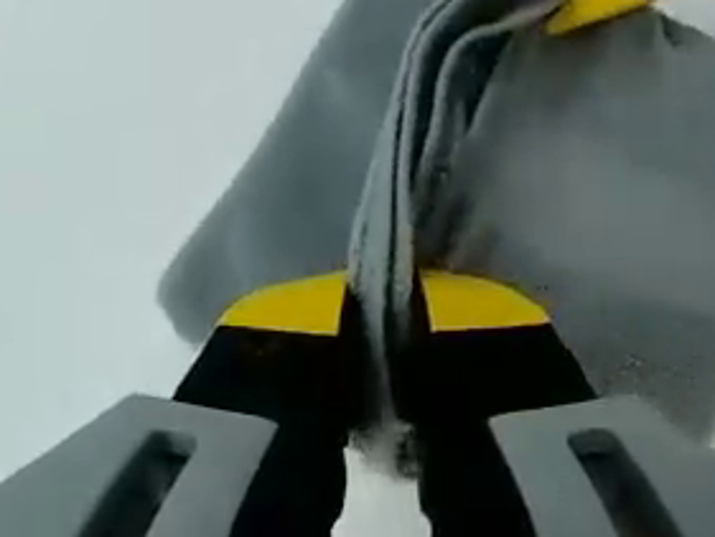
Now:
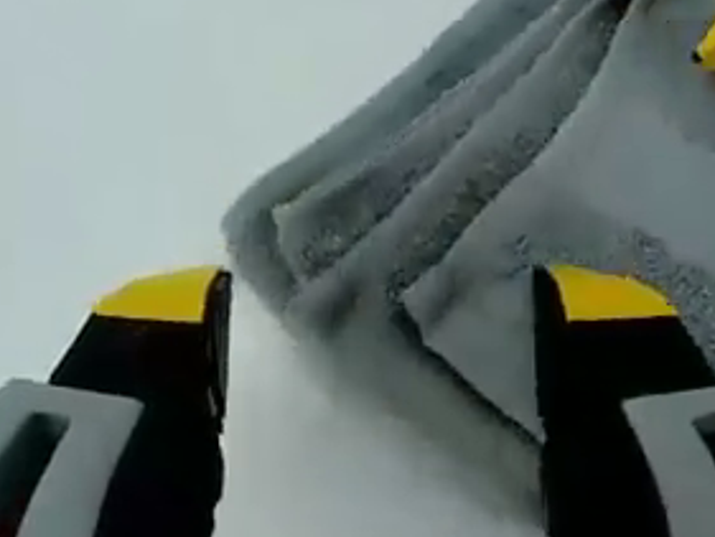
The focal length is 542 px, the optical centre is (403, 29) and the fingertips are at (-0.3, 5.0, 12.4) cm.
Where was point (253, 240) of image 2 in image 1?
[177, 299]
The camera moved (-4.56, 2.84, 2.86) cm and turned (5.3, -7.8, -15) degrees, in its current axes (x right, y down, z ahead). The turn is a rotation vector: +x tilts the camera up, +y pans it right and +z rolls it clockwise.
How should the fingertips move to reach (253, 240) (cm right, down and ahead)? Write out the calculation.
Same point in image 1: (177, 299)
Lens distortion: too large to triangulate
Depth ≈ 15.2 cm
Right of the camera ≈ -4.6 cm
Down from the camera ≈ 6.5 cm
Offset = (right, down, depth) - fingertips = (-4.6, 6.5, 15.2) - (-0.3, 5.0, 12.4) = (-4.3, 1.5, 2.8) cm
Between the fingers? no
